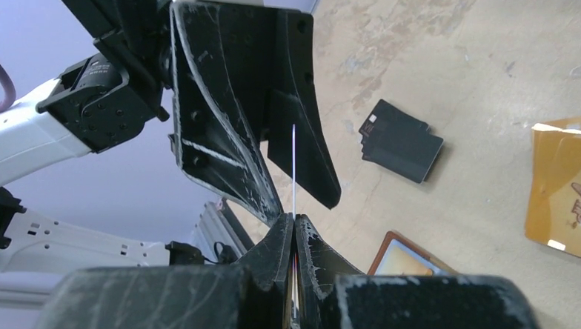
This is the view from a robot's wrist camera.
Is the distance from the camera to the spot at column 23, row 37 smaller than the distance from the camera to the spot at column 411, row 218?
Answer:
no
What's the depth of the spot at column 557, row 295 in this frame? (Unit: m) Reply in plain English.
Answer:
Looking through the camera, the spot at column 557, row 295 is about 0.226 meters away.
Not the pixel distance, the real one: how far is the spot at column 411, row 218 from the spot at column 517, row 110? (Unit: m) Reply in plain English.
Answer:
The real-world distance between the spot at column 411, row 218 and the spot at column 517, row 110 is approximately 0.146 meters.
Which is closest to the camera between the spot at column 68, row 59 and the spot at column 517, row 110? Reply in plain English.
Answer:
Looking at the spot at column 68, row 59 and the spot at column 517, row 110, the camera sits closer to the spot at column 517, row 110.
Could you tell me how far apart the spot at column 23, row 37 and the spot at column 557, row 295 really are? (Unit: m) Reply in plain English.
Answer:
distance from the spot at column 23, row 37 to the spot at column 557, row 295 is roughly 0.817 meters
